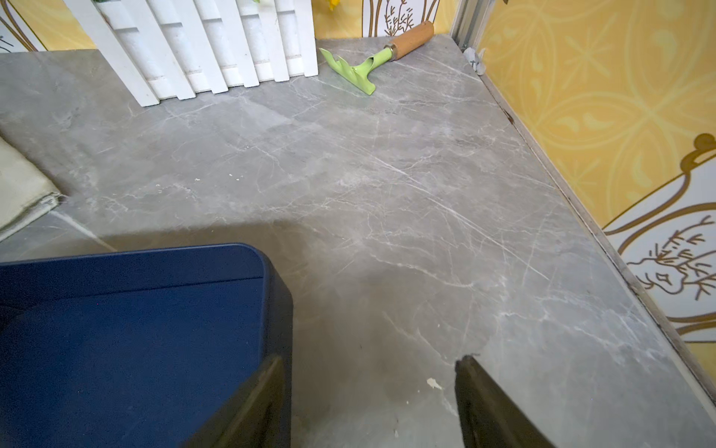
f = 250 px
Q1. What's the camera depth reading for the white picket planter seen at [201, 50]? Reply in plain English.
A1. 10.3 inches from the camera.

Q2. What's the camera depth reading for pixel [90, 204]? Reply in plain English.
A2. 8.6 inches from the camera.

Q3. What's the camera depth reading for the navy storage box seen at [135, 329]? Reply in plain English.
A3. 6.7 inches from the camera.

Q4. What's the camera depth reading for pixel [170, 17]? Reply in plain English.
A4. 9.2 inches from the camera.

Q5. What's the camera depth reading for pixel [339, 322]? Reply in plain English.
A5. 7.3 inches from the camera.

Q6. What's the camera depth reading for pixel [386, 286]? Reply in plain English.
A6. 8.0 inches from the camera.

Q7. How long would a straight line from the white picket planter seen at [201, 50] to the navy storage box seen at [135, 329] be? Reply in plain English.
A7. Close to 10.0 inches.

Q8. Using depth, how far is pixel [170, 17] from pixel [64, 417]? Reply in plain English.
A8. About 11.8 inches, straight-line.

